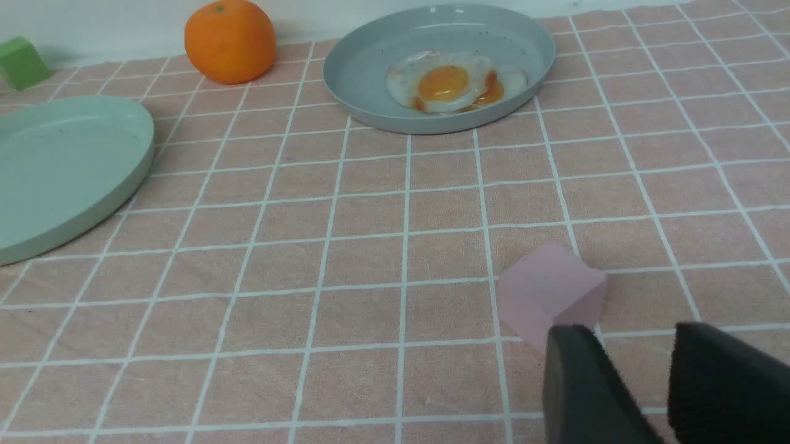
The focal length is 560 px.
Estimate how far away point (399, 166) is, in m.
0.388
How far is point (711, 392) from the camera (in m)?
0.095
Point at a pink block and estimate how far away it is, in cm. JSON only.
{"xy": [550, 287], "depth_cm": 24.9}
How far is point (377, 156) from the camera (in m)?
0.400
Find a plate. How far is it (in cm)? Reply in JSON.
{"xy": [484, 29], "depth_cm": 51.0}
